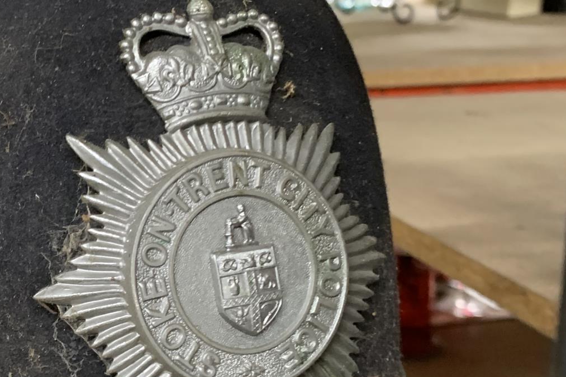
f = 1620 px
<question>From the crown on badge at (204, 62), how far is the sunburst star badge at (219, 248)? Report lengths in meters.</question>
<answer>About 0.041 m</answer>
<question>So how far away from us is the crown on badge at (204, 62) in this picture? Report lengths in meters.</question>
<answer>About 0.350 m</answer>
